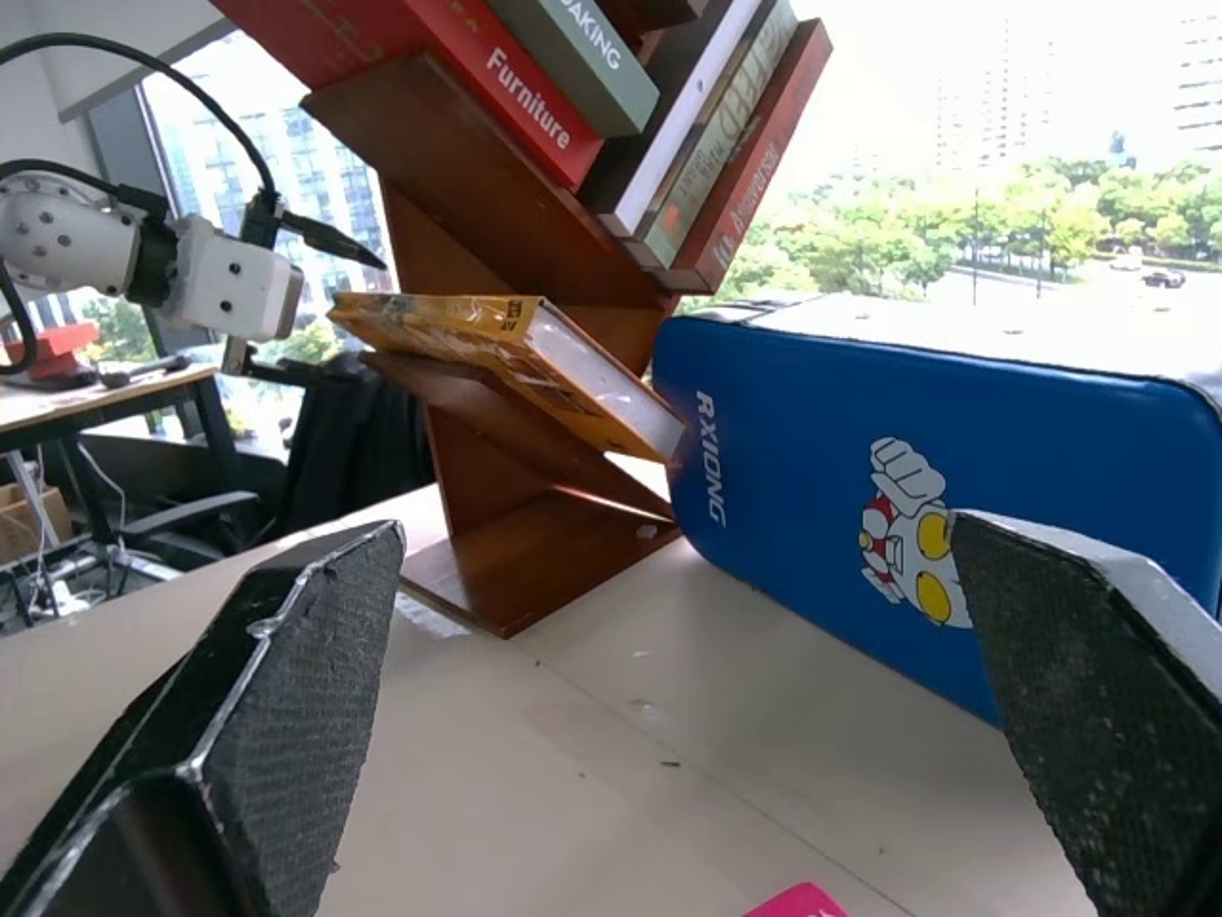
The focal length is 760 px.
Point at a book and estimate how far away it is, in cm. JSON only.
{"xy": [510, 335], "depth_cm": 36.8}
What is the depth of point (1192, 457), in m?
0.246
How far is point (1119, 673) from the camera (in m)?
0.067
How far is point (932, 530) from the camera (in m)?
0.337
